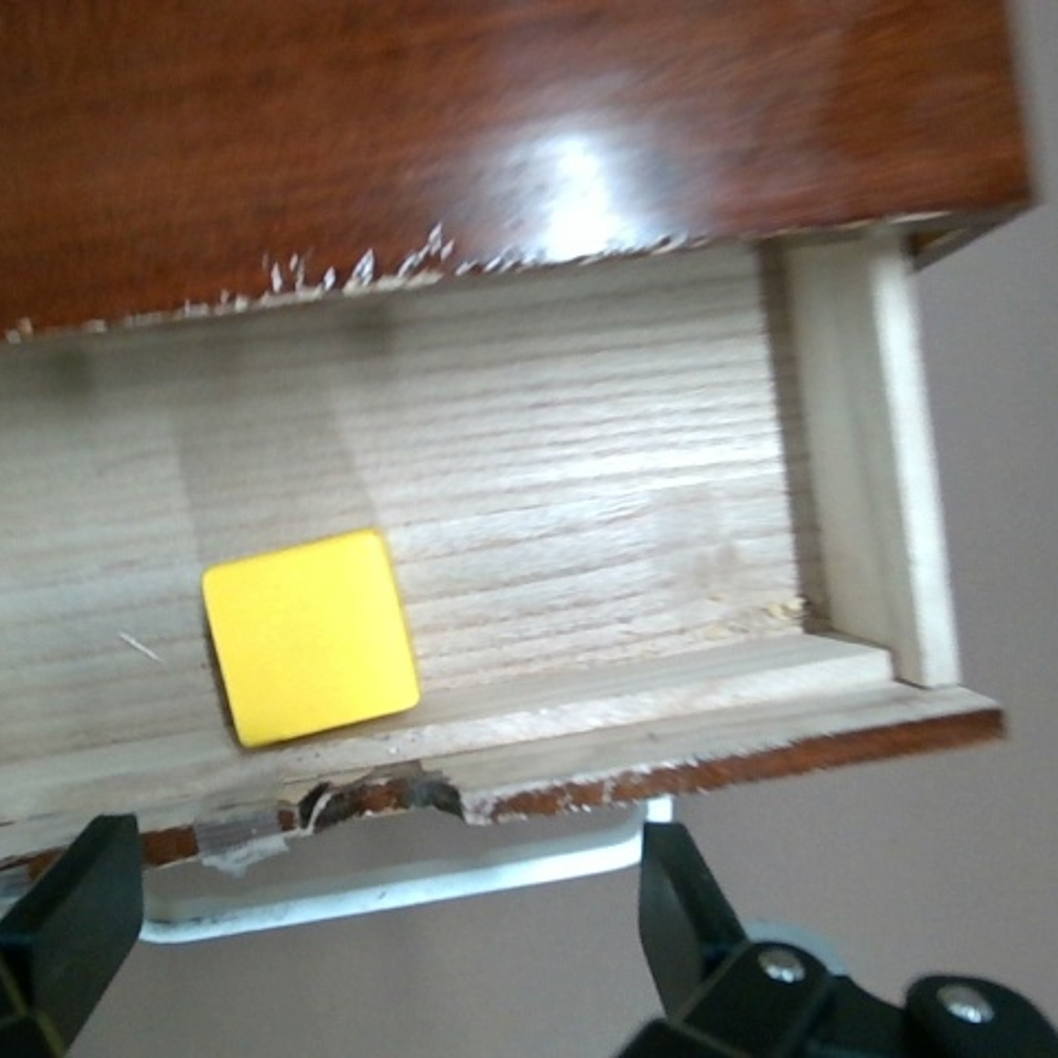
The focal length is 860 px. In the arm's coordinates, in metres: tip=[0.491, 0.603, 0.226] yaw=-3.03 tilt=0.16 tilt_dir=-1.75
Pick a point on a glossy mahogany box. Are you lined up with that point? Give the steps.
Glossy mahogany box: pixel (406, 133)
Spot straight below the gripper: (401, 776)
Error right in the picture ≈ 0.003 m
Error up in the picture ≈ 0.147 m
Picture right, in the arm's axes = (cos(yaw), sin(yaw)) = (cos(-3.03), sin(-3.03)) = (-0.994, -0.111)
Picture up, in the arm's axes = (-sin(yaw), cos(yaw)) = (0.111, -0.994)
Move = error right × picture right + error up × picture up = 0.003 × (-0.994, -0.111) + 0.147 × (0.111, -0.994) = (0.013, -0.146) m
Target = tip + move = (0.491, 0.603) + (0.013, -0.146) = (0.504, 0.457) m
Distance to move = √(0.013² + (-0.146)²) = 0.147 m
Lined up (within 0.02 m)? 0.147 ≥ 0.02, so no
